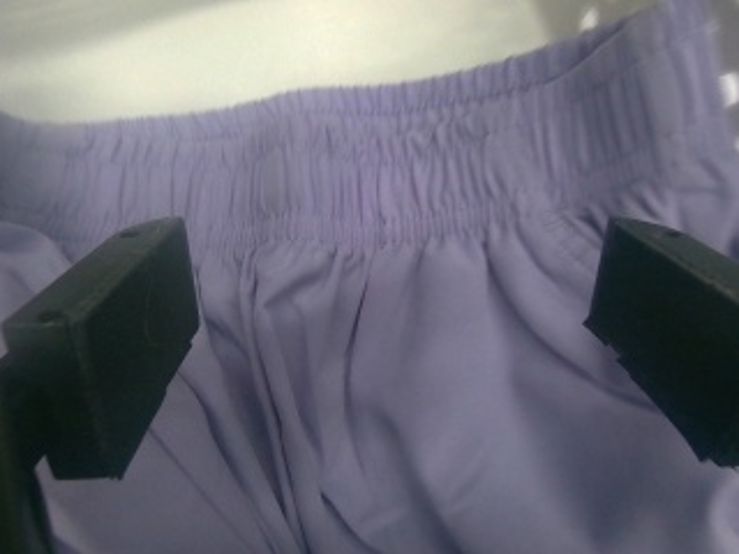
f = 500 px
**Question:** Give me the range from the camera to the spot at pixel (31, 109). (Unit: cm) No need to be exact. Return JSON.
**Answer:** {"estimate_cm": 16}

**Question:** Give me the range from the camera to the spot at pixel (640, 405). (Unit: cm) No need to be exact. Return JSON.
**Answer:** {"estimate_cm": 11}

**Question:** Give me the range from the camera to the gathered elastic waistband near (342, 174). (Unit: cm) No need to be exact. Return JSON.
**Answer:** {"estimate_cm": 15}

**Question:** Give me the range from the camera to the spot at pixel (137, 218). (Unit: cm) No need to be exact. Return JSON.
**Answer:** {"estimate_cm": 14}

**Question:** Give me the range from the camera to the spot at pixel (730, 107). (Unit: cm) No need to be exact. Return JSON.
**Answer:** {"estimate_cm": 11}

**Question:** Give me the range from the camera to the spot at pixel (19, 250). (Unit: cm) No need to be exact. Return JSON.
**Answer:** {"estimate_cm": 11}

